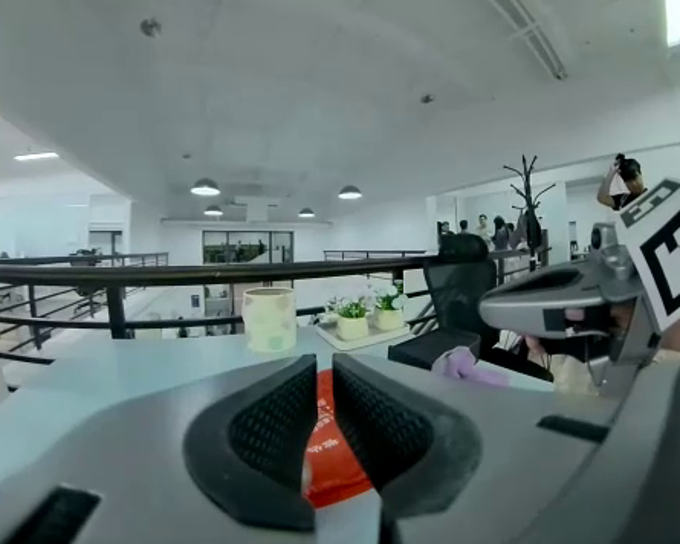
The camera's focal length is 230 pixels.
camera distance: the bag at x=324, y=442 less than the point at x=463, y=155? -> yep
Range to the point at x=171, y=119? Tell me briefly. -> Around 2.68 metres.
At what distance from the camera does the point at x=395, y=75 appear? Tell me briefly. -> The point at x=395, y=75 sits about 2.50 metres away.
